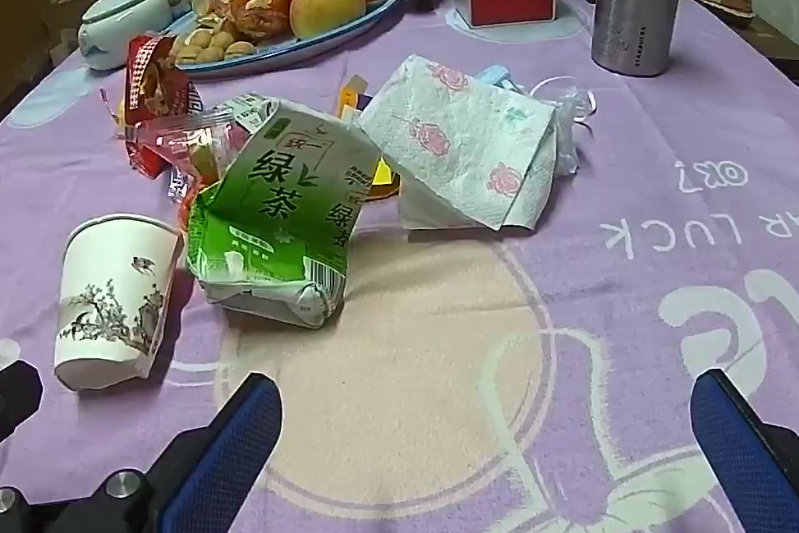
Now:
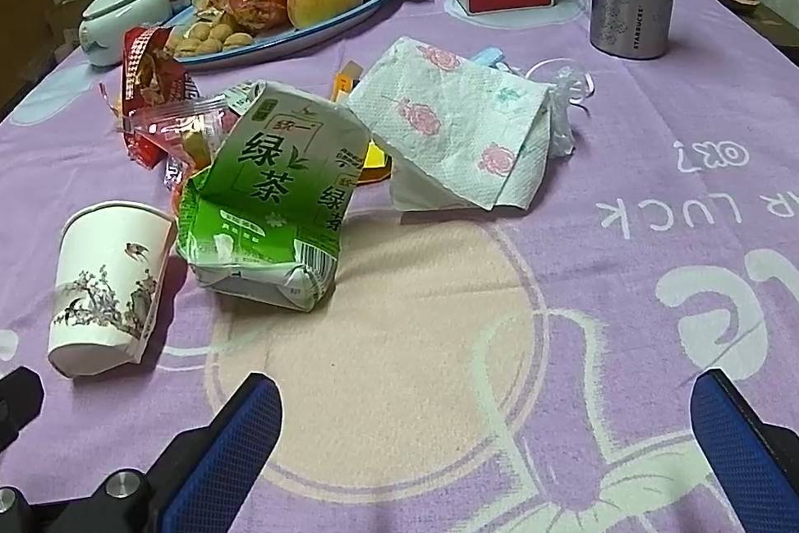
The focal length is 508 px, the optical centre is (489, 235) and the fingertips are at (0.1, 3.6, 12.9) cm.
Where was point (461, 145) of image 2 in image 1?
[470, 165]
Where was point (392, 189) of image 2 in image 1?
[400, 207]
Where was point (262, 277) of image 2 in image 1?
[272, 294]
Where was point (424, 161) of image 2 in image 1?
[434, 181]
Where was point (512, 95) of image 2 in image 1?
[519, 115]
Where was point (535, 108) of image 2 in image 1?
[542, 129]
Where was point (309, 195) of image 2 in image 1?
[317, 211]
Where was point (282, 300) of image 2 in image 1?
[291, 317]
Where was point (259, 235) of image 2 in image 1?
[268, 252]
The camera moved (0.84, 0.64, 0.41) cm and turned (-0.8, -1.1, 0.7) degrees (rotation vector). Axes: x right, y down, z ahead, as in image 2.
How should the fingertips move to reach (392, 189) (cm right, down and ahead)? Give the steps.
Same point in image 1: (400, 207)
Lens distortion: small
Corrected for the turn = (400, 207) rotated by (0.8, 1.1, -0.7) degrees = (410, 201)
Parallax in x = 410 − 392 = 18 px
Pixels from centre = 410 − 489 = -79 px
Depth = (focal length × move right − pixels from centre × move ahead) / parallax = (508 × 0.84 − (-79) × 0.41) / 18 = (426.72 − (-32.39)) / 18 = 459.11 / 18 = 25.5 cm
Right of the camera = (x − centre x) × depth / focal length = (392 − 489) × 25.5 / 508 = -4.9 cm
Down from the camera = (y − centre y) × depth / focal length = (189 − 235) × 25.5 / 508 = -2.3 cm
From the fingertips = (right, down, depth) − fingertips = (-4.9, -2.3, 25.5) − (0.1, 3.6, 12.9) = (-5.0, -5.9, 12.6) cm
Would closing now pinch that exact spot? no
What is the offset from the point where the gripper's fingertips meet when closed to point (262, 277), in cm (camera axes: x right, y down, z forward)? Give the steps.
Same point in image 1: (272, 294)
Lens distortion: too large to triangulate
Depth by eye ≈ 20.5 cm
Right of the camera ≈ -9.9 cm
Down from the camera ≈ 1.8 cm
From the fingertips = (right, down, depth) − fingertips = (-9.9, 1.8, 20.5) − (0.1, 3.6, 12.9) = (-10.0, -1.8, 7.6) cm
Would closing now pinch that exact spot? no
